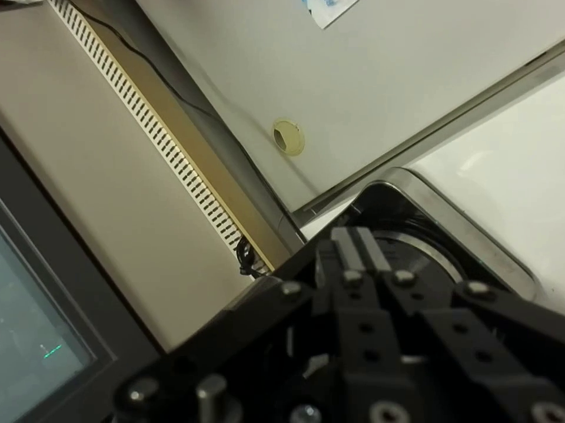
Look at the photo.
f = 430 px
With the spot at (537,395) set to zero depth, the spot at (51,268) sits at fifty centimetres.
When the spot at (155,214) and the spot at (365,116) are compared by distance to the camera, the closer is the spot at (365,116).
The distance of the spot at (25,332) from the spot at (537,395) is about sixty-five centimetres.
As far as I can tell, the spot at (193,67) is seventy-eight centimetres from the camera.
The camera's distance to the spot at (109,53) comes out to seventy-three centimetres.
